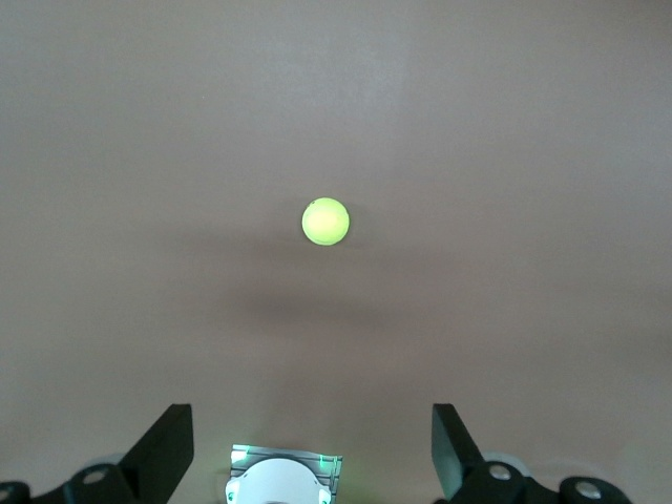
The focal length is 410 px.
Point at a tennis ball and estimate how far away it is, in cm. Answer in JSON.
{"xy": [326, 223], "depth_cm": 55.2}
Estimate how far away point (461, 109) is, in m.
0.557
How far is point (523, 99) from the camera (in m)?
0.556
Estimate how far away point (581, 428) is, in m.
0.709
